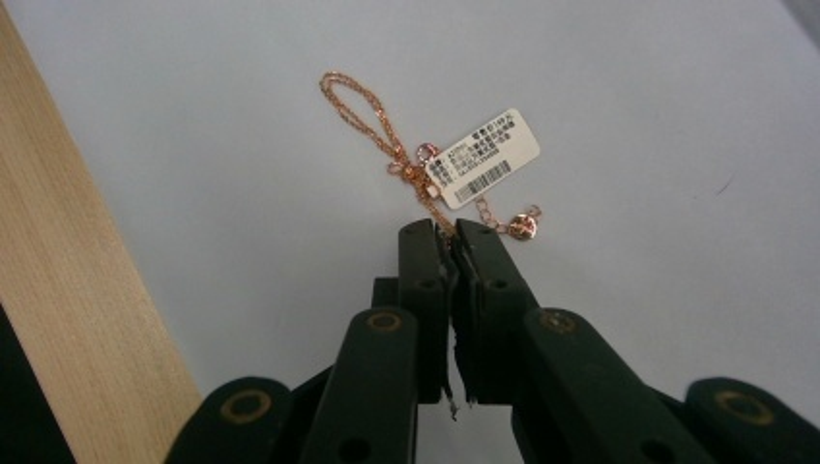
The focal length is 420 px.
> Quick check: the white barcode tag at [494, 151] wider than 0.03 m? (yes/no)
No.
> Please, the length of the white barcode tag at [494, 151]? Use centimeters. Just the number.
3.1
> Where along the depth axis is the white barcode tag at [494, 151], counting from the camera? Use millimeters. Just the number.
116
